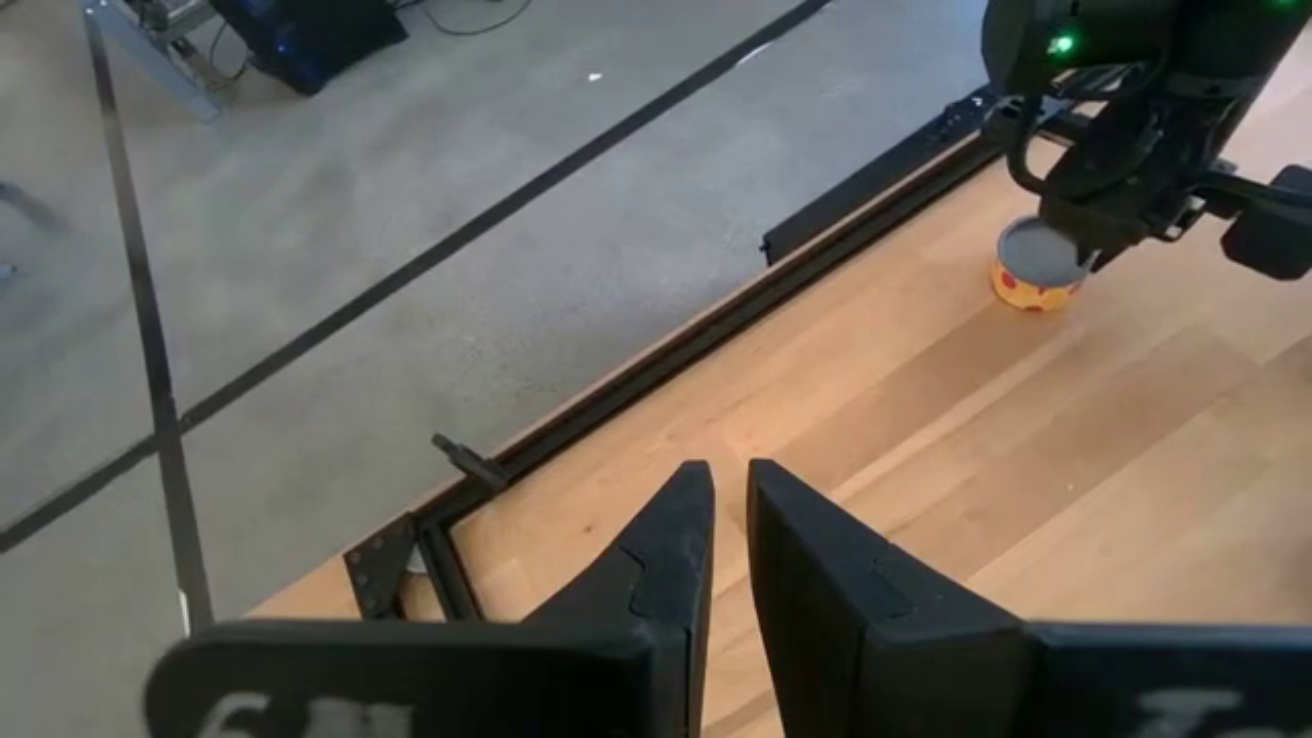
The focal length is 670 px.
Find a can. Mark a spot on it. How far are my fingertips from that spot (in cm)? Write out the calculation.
Where the fingertips would meet: at (723, 491), depth: about 11.0 cm
Can: at (1040, 273), depth: about 46.7 cm
Ahead = object depth - fingertip depth = 46.7 - 11.0 = 35.7 cm
Right of the fingertips: about 25.8 cm
Down from the fingertips: about -9.2 cm
Distance = sqrt(ahead^2 + right^2 + down^2) = sqrt(35.7^2 + 25.8^2 + (-9.2)^2) = 45.0 cm
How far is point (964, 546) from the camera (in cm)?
42.9
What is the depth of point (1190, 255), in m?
0.477
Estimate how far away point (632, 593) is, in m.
0.063
